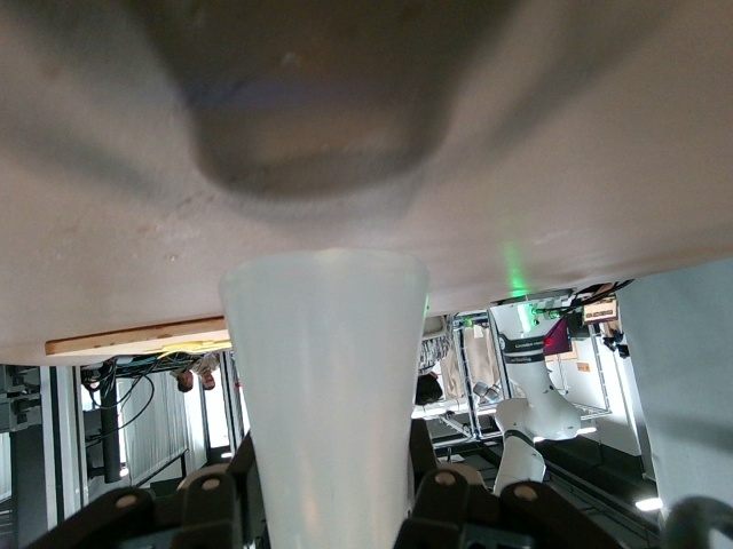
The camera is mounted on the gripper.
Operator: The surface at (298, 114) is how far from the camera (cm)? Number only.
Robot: 10.4
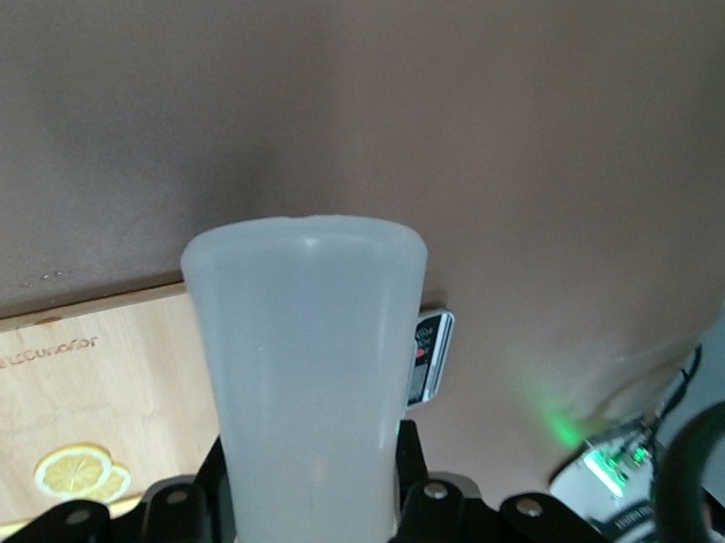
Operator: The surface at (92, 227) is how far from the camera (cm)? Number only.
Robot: 34.2
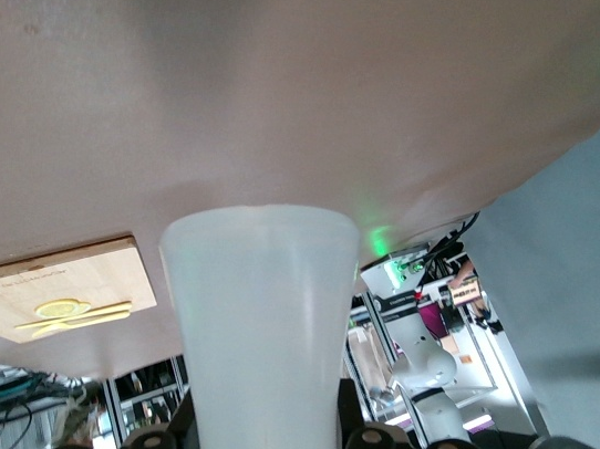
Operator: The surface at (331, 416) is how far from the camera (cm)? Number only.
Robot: 12.5
